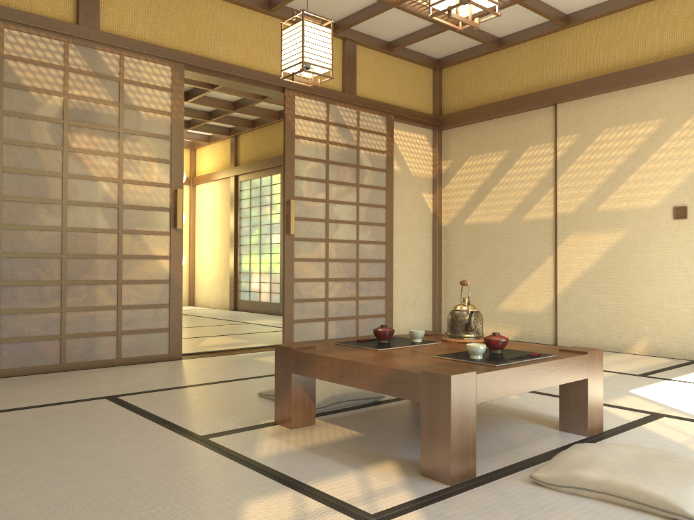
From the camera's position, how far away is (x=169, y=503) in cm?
175

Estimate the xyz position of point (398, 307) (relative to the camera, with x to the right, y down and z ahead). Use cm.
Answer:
(54, 49, 624)

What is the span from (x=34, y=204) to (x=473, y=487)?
3.35 m

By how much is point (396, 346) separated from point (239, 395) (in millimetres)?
1055

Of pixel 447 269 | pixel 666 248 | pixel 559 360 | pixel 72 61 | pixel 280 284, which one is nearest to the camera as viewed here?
pixel 559 360

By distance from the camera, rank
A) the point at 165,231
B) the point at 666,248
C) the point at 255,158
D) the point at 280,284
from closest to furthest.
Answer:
1. the point at 165,231
2. the point at 666,248
3. the point at 280,284
4. the point at 255,158

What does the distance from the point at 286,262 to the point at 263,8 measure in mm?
2171

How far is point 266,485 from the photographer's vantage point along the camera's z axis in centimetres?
190

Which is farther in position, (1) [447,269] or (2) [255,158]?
(2) [255,158]

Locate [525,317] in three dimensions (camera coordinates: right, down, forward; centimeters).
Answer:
(173, 55, 581)

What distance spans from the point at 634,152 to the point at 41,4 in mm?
4633

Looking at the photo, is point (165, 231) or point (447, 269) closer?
point (165, 231)

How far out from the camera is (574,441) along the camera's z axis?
2399 millimetres

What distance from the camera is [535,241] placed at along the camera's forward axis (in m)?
5.74

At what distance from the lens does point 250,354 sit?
4.81 meters

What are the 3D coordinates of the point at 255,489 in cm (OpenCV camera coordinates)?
(-28, 71, 187)

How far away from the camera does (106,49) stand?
4217 mm

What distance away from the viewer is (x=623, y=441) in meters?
2.40

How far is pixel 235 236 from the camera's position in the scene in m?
9.93

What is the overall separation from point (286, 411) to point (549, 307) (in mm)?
3716

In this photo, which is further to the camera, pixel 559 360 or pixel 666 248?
pixel 666 248

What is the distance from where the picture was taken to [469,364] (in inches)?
86.2

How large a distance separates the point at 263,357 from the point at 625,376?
2573 millimetres
